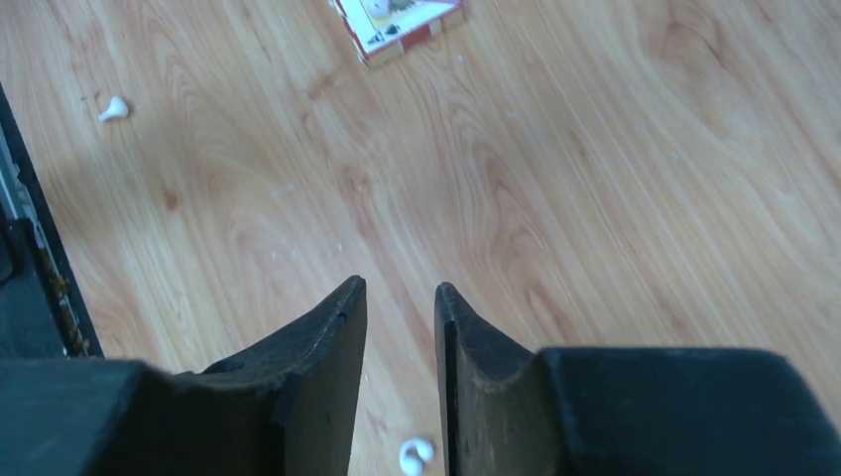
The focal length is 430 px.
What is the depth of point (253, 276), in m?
0.361
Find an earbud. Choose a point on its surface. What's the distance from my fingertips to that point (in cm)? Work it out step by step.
Where the fingertips would meet: pixel (399, 287), depth ≈ 14.9 cm
Earbud: pixel (416, 450), depth ≈ 32.8 cm
Forward = object depth − fingertip depth = 32.8 − 14.9 = 17.9 cm
Right of the fingertips ≈ 0.6 cm
Down from the fingertips ≈ 14.9 cm
Total distance = √(forward² + right² + down²) = √(17.9² + 0.6² + 14.9²) = 23.3 cm
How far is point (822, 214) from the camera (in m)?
0.301
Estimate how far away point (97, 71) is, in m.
0.398
